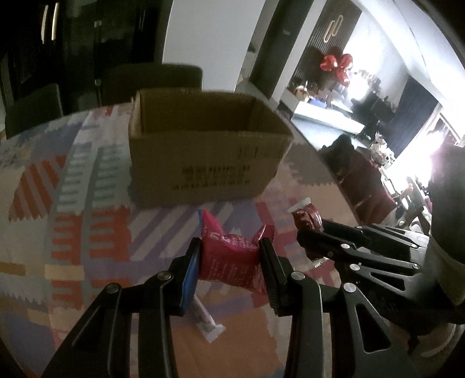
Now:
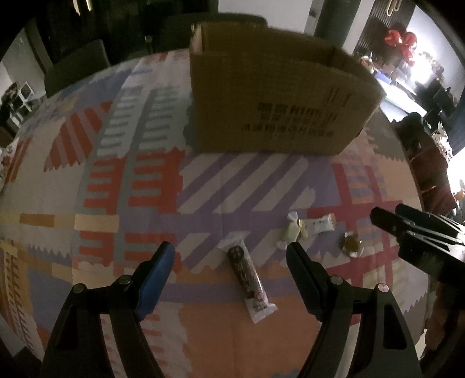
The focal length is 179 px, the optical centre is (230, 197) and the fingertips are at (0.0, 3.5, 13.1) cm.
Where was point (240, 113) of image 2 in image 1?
[169, 178]
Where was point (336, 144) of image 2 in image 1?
[255, 187]
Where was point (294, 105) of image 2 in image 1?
[211, 166]
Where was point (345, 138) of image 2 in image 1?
[262, 181]
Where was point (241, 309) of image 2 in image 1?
[194, 332]
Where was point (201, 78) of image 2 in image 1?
[135, 156]
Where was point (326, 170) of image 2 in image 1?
[250, 210]
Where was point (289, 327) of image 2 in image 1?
[241, 342]
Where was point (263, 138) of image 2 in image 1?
[191, 194]
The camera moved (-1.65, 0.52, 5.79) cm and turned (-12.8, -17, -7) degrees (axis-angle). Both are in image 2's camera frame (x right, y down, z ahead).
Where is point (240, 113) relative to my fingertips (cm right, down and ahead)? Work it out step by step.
Same point in image 1: (169, 178)
Lens distortion: too large to triangulate
Estimated depth ≈ 17.9 cm
Right of the camera ≈ 1.1 cm
Down from the camera ≈ -9.1 cm
From the fingertips = (right, down, depth) − fingertips = (1.1, -9.1, 17.9) − (0.0, 3.5, 13.1) = (1.1, -12.6, 4.8) cm
Between the fingers? no
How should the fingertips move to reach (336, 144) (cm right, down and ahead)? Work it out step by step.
Same point in image 1: (255, 187)
Lens distortion: too large to triangulate
Estimated depth ≈ 23.0 cm
Right of the camera ≈ 16.2 cm
Down from the camera ≈ -8.1 cm
From the fingertips = (right, down, depth) − fingertips = (16.2, -8.1, 23.0) − (0.0, 3.5, 13.1) = (16.2, -11.6, 9.9) cm
Between the fingers? no
